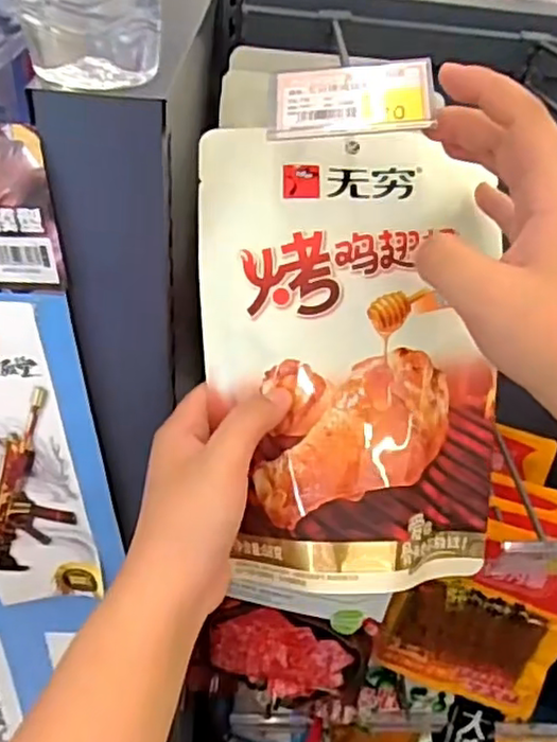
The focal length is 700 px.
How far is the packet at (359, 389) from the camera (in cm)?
38.0
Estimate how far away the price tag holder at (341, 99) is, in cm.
33.7
